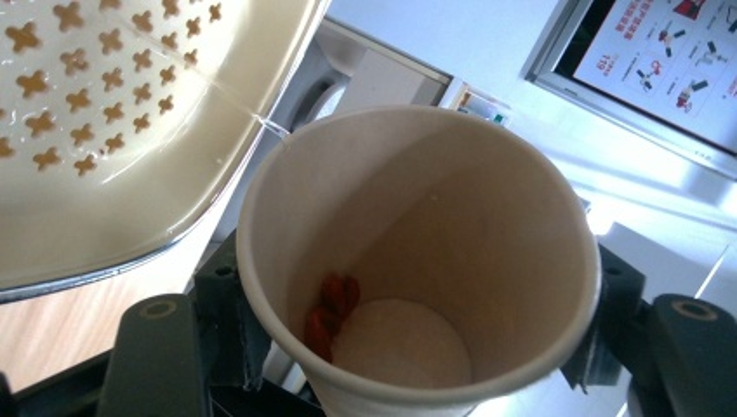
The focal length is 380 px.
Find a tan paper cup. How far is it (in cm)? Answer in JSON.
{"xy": [402, 197], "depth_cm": 12.2}
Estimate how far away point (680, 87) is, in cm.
131.1
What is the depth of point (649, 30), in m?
1.312
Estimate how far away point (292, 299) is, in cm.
10.5
